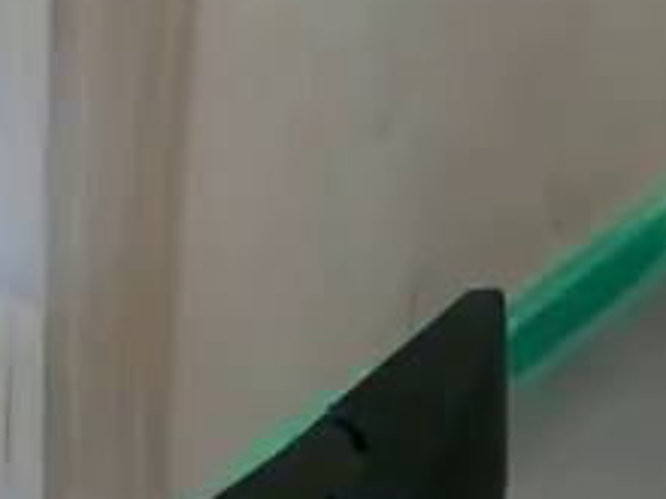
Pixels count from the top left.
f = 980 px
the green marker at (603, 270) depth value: 0.108 m.
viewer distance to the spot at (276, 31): 0.118 m.
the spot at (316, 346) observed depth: 0.129 m.
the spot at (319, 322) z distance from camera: 0.128 m.
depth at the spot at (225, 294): 0.133 m.
